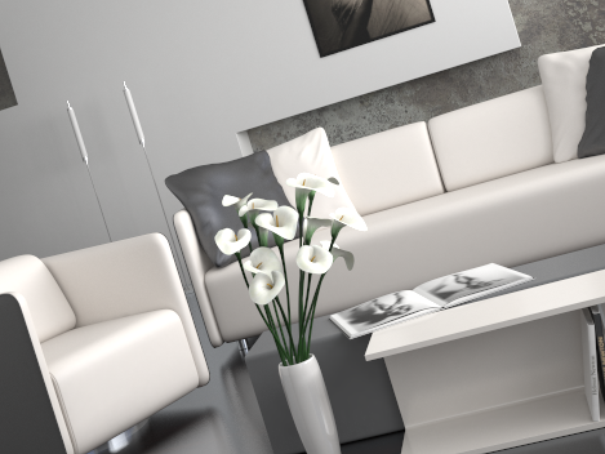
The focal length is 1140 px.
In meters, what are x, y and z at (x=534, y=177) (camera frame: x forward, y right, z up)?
(4.75, 0.95, 0.21)

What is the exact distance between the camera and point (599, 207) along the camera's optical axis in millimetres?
4591

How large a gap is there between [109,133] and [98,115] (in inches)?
5.5

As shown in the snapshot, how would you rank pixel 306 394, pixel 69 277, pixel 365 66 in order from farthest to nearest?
pixel 365 66, pixel 69 277, pixel 306 394

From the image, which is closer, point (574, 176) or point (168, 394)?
point (168, 394)

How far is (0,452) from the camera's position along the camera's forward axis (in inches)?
154

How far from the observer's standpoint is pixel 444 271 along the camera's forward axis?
473cm

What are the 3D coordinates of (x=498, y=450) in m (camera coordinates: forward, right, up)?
(2.93, 0.49, -0.56)

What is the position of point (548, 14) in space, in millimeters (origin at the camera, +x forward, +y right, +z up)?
(7079, 1520, 1318)

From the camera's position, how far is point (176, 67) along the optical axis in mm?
7299

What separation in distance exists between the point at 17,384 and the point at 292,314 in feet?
4.66

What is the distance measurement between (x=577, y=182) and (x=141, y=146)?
3.58 m

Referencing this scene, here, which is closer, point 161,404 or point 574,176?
point 161,404

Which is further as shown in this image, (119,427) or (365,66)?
(365,66)

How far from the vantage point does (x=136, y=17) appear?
23.9 ft

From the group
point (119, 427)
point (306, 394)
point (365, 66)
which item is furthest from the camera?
point (365, 66)

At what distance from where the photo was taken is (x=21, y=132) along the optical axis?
7581 millimetres

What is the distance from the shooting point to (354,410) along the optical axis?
331 cm

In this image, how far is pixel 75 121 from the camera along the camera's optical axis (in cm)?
727

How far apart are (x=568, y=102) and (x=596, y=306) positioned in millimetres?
2313

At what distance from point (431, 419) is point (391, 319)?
31cm

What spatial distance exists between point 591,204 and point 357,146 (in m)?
1.21

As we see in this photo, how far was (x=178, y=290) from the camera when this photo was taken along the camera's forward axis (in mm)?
4253
